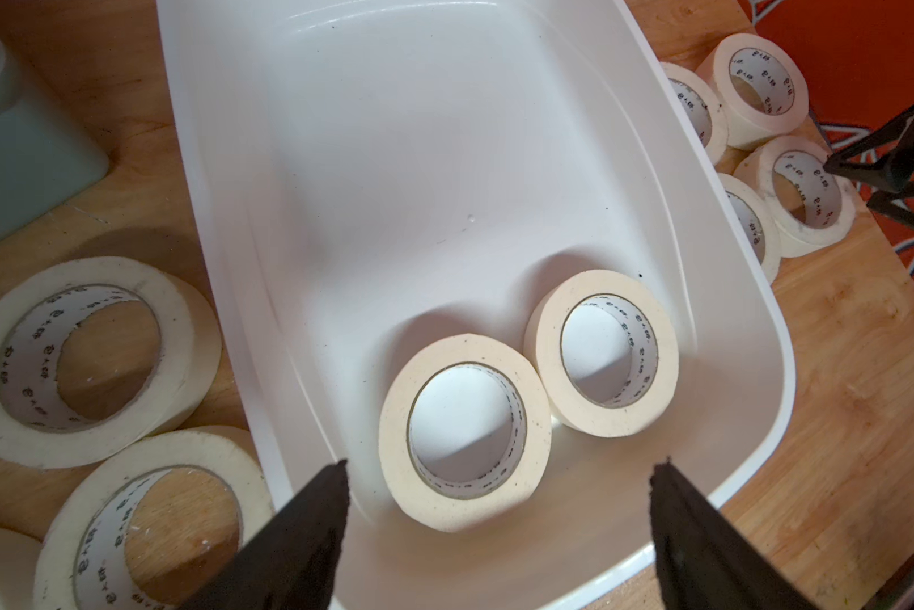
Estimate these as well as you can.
Q1. The white storage box at (440,144): does the gripper go up or down in its camera picture to point straight at it?
A1. up

Q2. how far sideways is the white storage box at (440,144) from the tool tip
Report lengths in m.
A2. left 0.047

Q3. Robot, is the roll at (47,428) under 0.2 m from your finger tips?
A3. No

Q4. Along the direction of approach, how far does the white storage box at (440,144) lie ahead of the tips, in m?
A4. 0.292

